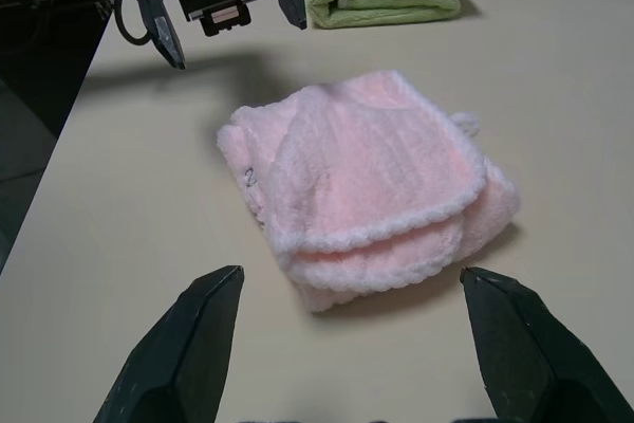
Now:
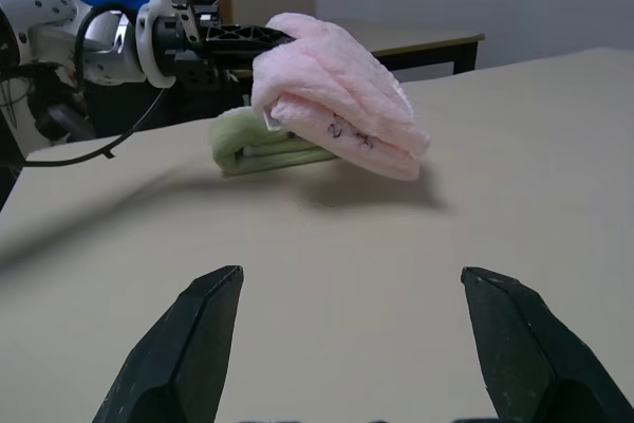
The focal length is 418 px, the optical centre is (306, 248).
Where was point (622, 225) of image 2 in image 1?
out of view
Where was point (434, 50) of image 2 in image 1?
out of view
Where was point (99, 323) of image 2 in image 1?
[195, 134]
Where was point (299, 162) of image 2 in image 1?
[394, 21]
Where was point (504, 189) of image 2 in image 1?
[616, 67]
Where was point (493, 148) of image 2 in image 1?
[619, 24]
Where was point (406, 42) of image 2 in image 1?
out of view
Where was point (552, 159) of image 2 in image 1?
out of view
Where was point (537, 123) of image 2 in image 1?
out of view
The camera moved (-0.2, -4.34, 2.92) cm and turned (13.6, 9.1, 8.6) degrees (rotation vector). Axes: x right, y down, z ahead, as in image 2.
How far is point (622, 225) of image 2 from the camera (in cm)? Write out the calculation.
Match in image 1: out of view, so can't triangulate
Estimated depth ~ 34.0 cm
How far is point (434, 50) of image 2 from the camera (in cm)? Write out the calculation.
Match in image 1: out of view, so can't triangulate
Estimated depth ~ 123.7 cm
